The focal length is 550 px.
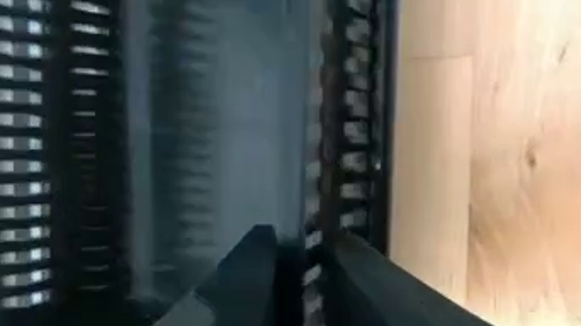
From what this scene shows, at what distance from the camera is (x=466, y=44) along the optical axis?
16.1 cm

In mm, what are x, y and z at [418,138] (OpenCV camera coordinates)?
(38, -7, 168)

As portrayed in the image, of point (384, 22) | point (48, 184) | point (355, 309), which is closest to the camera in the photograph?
point (355, 309)

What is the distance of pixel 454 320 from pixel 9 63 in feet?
0.479

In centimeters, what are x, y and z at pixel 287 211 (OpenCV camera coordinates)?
(-0.1, 0.8, 9.0)

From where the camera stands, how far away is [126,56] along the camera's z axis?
18.7 cm

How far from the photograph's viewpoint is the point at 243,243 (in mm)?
97

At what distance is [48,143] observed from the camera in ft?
0.561

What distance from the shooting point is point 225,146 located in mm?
173

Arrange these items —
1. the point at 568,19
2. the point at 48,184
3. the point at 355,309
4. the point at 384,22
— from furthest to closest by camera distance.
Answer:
the point at 48,184 > the point at 568,19 > the point at 384,22 > the point at 355,309

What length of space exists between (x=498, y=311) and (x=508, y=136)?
5.0cm

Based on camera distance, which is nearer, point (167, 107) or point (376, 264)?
point (376, 264)

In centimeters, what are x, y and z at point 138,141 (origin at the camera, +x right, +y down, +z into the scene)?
(-5.3, -0.7, 18.8)

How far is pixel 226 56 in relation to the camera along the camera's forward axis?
17.2 centimetres

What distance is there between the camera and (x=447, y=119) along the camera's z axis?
0.164 meters

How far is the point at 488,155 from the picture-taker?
16.0cm

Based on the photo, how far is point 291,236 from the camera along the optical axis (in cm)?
9.1

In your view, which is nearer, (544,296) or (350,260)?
(350,260)

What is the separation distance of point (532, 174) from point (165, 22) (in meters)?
0.121

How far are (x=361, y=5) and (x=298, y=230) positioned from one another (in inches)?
2.05

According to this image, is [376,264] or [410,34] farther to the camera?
[410,34]

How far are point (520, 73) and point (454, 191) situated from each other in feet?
0.122

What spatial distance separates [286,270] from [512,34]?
0.339 feet
